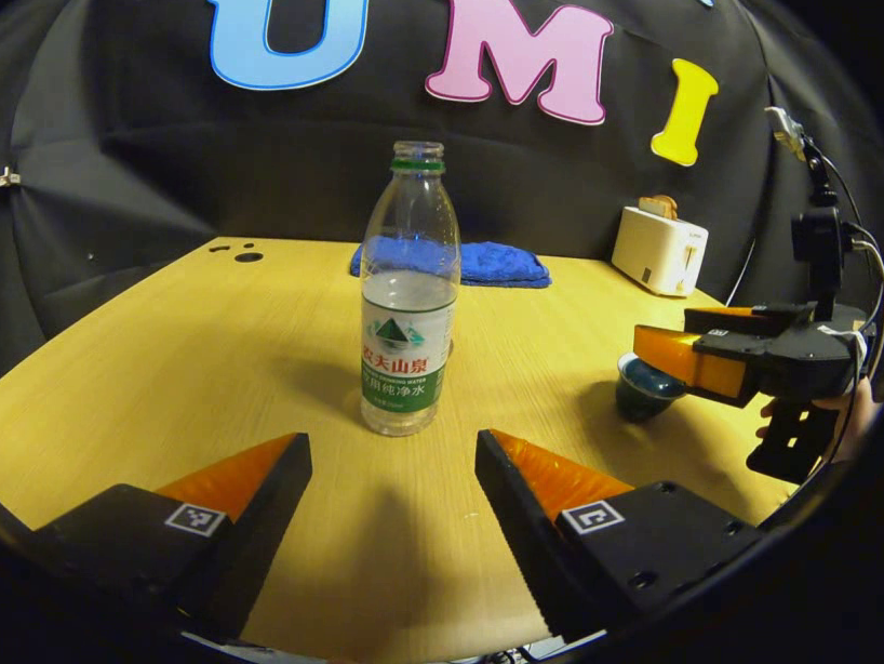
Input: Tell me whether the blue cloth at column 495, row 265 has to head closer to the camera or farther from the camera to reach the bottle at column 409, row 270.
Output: closer
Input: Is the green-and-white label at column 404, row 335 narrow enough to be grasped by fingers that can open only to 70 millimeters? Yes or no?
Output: yes
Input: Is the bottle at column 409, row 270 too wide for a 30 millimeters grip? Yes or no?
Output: yes
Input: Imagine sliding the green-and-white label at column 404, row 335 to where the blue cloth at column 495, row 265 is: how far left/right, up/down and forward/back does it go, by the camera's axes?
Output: right by 161 millimeters, up by 68 millimeters, forward by 378 millimeters
